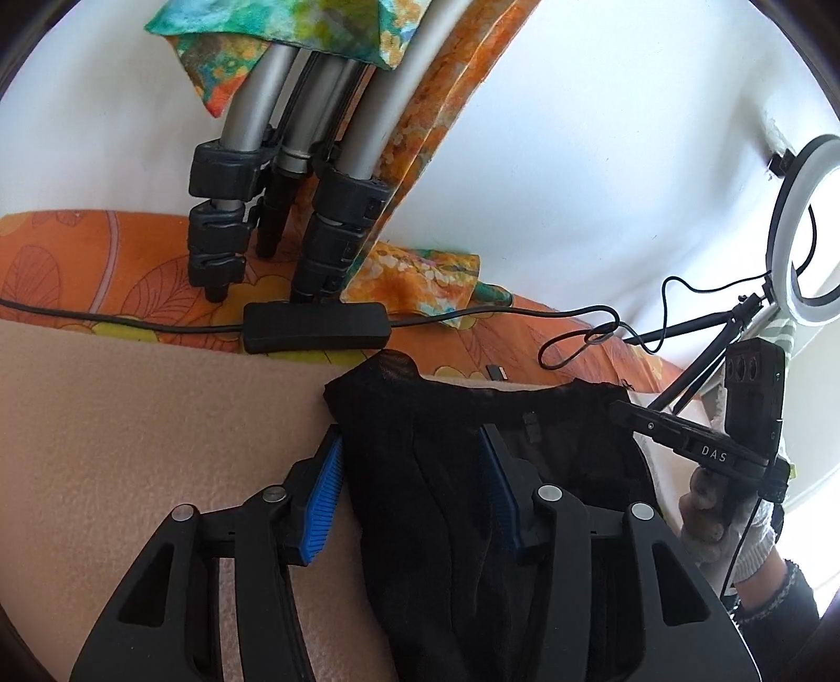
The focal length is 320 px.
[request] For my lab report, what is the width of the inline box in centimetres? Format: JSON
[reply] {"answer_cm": 2.1}
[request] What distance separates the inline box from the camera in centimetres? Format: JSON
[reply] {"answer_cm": 13.3}
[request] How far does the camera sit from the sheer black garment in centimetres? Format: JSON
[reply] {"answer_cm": 11.2}
